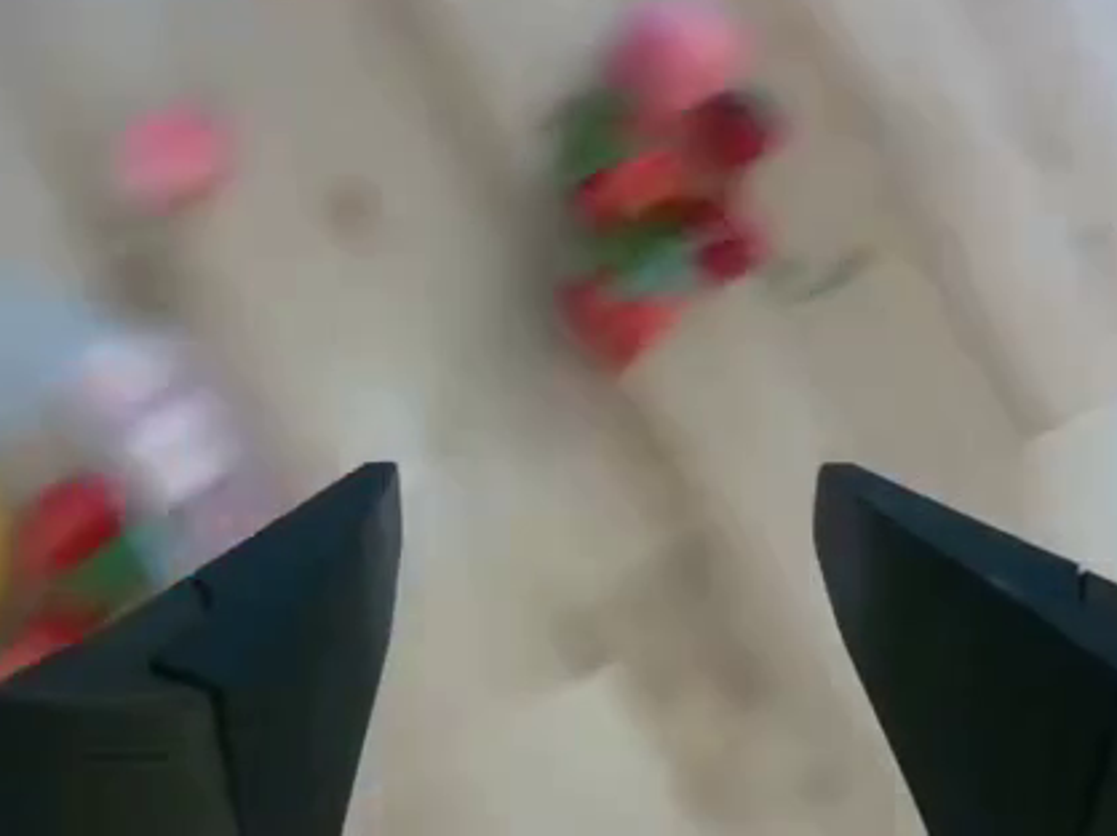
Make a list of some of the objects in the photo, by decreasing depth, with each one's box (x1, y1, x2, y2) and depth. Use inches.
pink round toy: [115, 104, 232, 214], 9.4 in
red toy strawberry: [689, 91, 778, 171], 9.4 in
red toy strawberry: [564, 280, 681, 371], 9.3 in
red toy strawberry: [697, 208, 764, 283], 9.3 in
dark red berry: [700, 238, 756, 283], 9.3 in
red toy strawberry: [16, 475, 123, 582], 8.9 in
red toy strawberry: [577, 150, 684, 230], 8.8 in

